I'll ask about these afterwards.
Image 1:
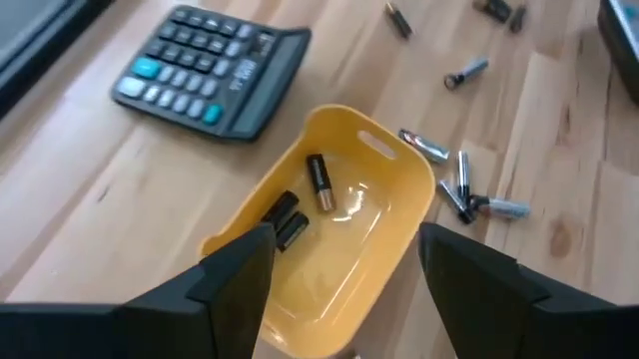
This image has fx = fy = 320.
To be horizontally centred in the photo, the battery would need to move left.
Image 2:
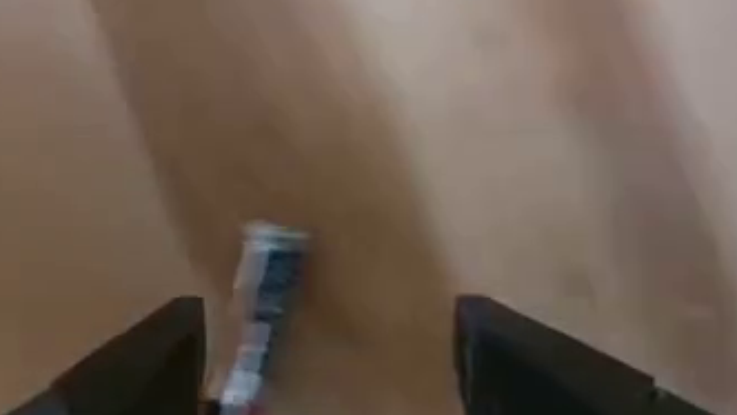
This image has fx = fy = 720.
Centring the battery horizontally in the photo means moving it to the right.
